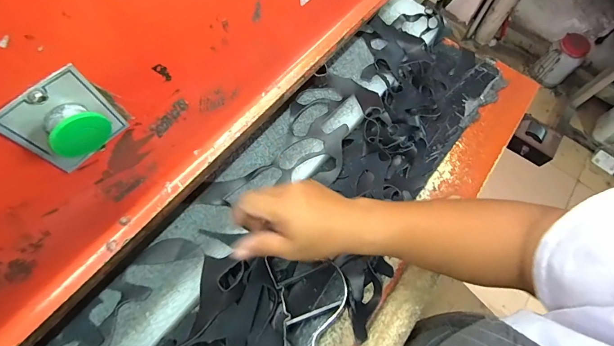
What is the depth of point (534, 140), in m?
0.637
